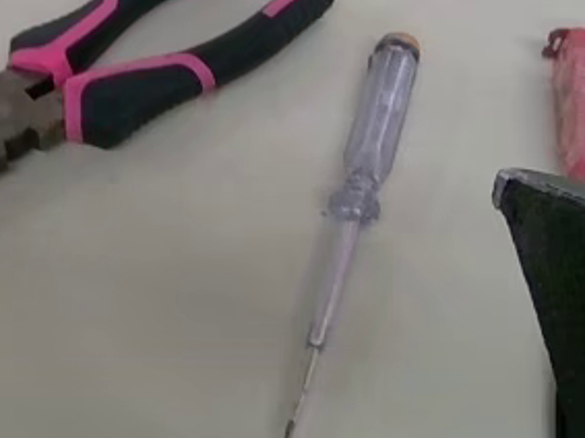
how far between the spot at 532,230 and the spot at 451,1
[cm] Digits only.
Answer: 18.5
Of the spot at 532,230 and the spot at 447,180, which lies nearer to the camera?
Answer: spot at 532,230
Give the depth of the spot at 275,414 relative to the camera. [cm] Digits only.
Answer: 18.2
Distance of the spot at 430,127 from the lens? [cm] Digits only.
Answer: 23.7
How far are the spot at 569,75 and the spot at 275,414 from each other? [cm] Digits only.
Answer: 13.3
How far do you reckon the spot at 410,141 is from the spot at 447,180? [cm] Digits only.
Answer: 1.6
Can you tell me whether the spot at 410,141 or the spot at 451,1 is closer to the camera?
Answer: spot at 410,141
